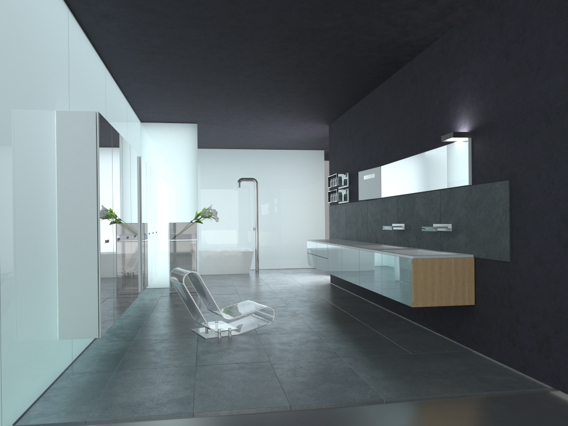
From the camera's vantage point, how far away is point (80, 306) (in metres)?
4.78

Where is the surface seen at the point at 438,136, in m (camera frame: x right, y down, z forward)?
(1.98, -1.12, 6.31)

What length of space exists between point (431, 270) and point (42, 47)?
4.43m

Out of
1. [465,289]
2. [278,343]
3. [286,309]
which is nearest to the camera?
[465,289]

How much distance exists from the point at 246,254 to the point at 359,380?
980 cm

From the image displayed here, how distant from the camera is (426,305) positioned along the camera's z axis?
5386 mm

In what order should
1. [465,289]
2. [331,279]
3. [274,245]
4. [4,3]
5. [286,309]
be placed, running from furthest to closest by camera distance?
[274,245] > [331,279] > [286,309] > [465,289] > [4,3]

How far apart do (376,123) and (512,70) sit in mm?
3842

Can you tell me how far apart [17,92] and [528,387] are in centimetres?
488

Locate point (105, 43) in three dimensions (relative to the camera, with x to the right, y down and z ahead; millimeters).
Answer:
(-2293, -2309, 6303)

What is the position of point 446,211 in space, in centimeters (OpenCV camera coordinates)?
(201, -15, 609)

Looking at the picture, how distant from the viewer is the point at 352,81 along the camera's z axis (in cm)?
811

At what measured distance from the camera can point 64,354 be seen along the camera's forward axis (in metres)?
4.96

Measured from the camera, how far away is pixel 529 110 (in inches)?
179

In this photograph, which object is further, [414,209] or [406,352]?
[414,209]

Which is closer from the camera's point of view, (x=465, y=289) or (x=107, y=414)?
(x=107, y=414)

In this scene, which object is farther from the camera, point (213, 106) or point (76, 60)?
point (213, 106)

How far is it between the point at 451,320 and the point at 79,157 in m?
4.61

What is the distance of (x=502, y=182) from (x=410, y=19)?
220cm

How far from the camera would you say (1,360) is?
135 inches

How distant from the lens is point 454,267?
5437 millimetres

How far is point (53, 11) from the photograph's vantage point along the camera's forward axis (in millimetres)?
4721

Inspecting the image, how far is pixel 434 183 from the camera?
636 centimetres
